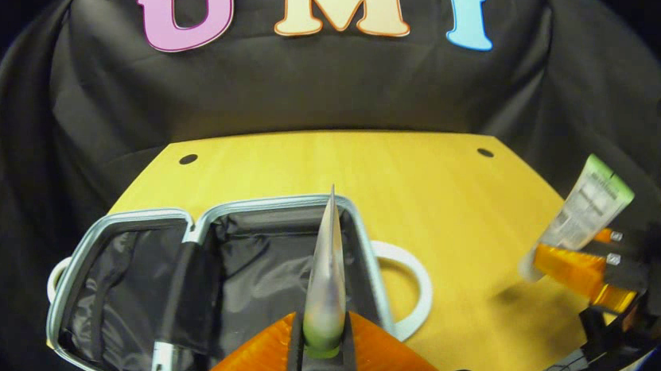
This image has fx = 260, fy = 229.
depth reading for the black cloth wall at pixel (310, 94) = 63.5 cm.
the wooden table at pixel (453, 190) minus the spot at pixel (243, 261) depth = 16.0 cm.
estimated 3D distance, the black cloth wall at pixel (310, 94) to the spot at pixel (243, 261) = 50.8 cm.
the spot at pixel (356, 323) distance from viewpoint = 11.4 cm.
depth reading for the spot at pixel (235, 315) = 24.5 cm.
less depth (the spot at pixel (533, 300) vs the spot at pixel (395, 199)) = The spot at pixel (533, 300).
